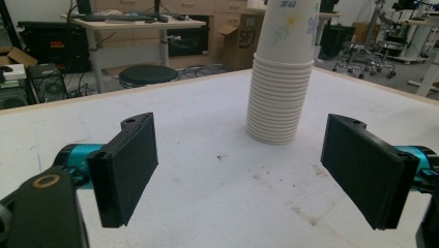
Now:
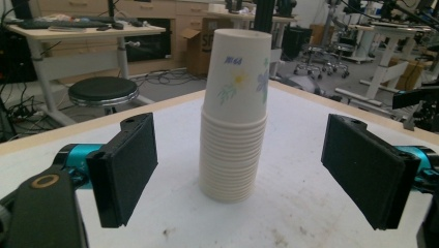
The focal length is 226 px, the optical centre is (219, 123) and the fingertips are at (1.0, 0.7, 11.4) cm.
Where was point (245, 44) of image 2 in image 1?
out of view
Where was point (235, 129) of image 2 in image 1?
[285, 69]
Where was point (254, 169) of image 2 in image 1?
[298, 114]
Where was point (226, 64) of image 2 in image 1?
[281, 7]
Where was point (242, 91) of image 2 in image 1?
[294, 32]
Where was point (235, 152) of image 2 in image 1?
[283, 92]
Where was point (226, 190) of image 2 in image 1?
[271, 131]
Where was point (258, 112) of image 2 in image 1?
[306, 54]
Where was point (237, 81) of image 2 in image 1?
[290, 23]
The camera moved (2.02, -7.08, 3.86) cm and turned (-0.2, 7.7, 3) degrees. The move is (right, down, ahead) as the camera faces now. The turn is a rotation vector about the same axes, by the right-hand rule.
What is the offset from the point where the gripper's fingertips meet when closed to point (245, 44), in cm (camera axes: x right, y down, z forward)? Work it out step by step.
In image 1: out of view, so can't triangulate
Depth by eye ≈ 18.8 cm
Right of the camera = (x - centre x) * depth / focal length = (245 - 219) * 18.8 / 226 = 2.2 cm
Down from the camera = (y - centre y) * depth / focal length = (44 - 123) * 18.8 / 226 = -6.6 cm
From the fingertips = (right, down, depth) - fingertips = (2.2, -6.6, 18.8) - (1.0, 0.7, 11.4) = (1.2, -7.3, 7.4) cm
Between the fingers? no
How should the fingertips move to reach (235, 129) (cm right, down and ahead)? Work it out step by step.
In image 1: (285, 69)
Lens distortion: small
With the camera's turn undone = (285, 69) rotated by (0.2, -7.7, -3) degrees = (250, 67)
Parallax in y = 67 - 129 = -62 px
Pixels from centre = 67 - 123 = -56 px
Depth = (focal length * move down - pixels from centre * move ahead) / parallax = (226 * (-7.08) - (-56) * 3.86) / (-62) = (-1600.08 - (-216.16)) / (-62) = -1383.92 / (-62) = 22.3 cm
Right of the camera = (x - centre x) * depth / focal length = (235 - 219) * 22.3 / 226 = 1.6 cm
Down from the camera = (y - centre y) * depth / focal length = (129 - 123) * 22.3 / 226 = 0.6 cm
From the fingertips = (right, down, depth) - fingertips = (1.6, 0.6, 22.3) - (1.0, 0.7, 11.4) = (0.6, -0.1, 10.9) cm
Between the fingers? no
